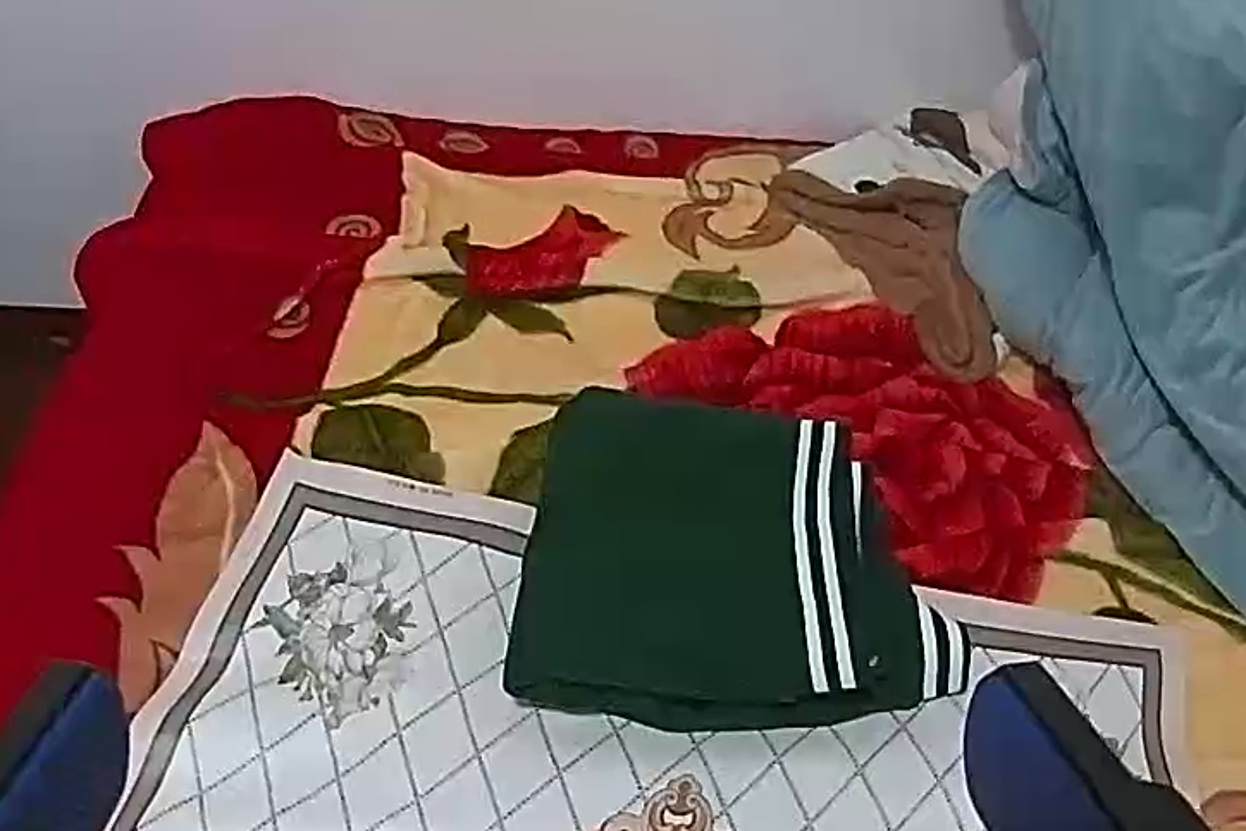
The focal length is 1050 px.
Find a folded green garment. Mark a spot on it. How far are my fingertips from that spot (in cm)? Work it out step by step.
Where the fingertips would meet: pixel (544, 635), depth ≈ 13.1 cm
Folded green garment: pixel (706, 566), depth ≈ 84.9 cm
Ahead = object depth − fingertip depth = 84.9 − 13.1 = 71.8 cm
Right of the fingertips ≈ 13.2 cm
Down from the fingertips ≈ 13.4 cm
Total distance = √(ahead² + right² + down²) = √(71.8² + 13.2² + 13.4²) = 74.2 cm
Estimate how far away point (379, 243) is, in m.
1.18
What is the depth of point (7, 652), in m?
0.77
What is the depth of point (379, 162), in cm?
129.9
